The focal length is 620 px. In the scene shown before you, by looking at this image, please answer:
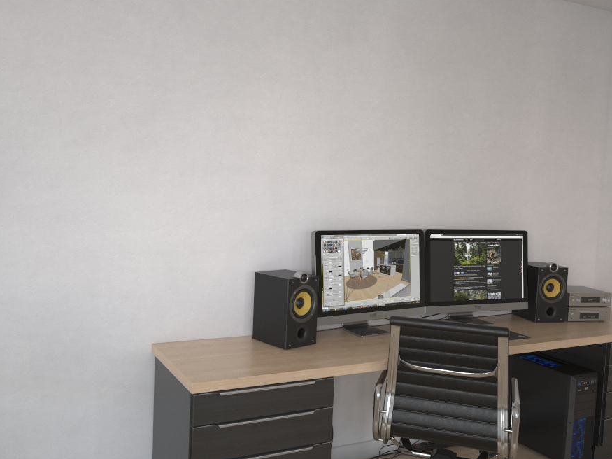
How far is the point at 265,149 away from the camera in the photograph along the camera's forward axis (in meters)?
3.02

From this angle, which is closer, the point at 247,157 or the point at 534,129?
the point at 247,157

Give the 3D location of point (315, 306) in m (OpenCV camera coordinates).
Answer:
(0.04, 0.36, 2.93)

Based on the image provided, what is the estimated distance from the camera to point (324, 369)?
8.48 feet

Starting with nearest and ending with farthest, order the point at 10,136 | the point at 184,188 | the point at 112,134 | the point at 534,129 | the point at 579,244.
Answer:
the point at 10,136 < the point at 112,134 < the point at 184,188 < the point at 534,129 < the point at 579,244

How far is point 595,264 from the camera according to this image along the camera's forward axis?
13.9ft

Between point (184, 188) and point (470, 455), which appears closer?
point (184, 188)

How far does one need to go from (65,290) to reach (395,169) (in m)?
1.80

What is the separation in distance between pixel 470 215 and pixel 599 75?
1.38m

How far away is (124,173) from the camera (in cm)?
271

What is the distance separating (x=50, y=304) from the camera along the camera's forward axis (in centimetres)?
261

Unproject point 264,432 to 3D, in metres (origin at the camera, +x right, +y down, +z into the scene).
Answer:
(-0.17, 0.81, 2.47)

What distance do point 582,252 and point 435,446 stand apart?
1648 millimetres

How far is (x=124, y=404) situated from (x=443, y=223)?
6.48ft

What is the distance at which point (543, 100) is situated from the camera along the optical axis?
3882 mm

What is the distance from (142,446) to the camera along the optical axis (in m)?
2.85

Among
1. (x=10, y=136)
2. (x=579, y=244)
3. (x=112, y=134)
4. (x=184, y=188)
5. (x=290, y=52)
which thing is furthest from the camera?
(x=579, y=244)

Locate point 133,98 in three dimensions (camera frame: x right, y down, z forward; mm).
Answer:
(-757, -575, 2698)

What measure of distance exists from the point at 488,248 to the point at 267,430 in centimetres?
177

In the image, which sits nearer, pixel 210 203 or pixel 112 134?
pixel 112 134

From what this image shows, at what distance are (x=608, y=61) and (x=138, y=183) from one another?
126 inches

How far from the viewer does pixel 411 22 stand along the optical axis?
11.0ft

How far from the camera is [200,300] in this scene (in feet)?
9.60
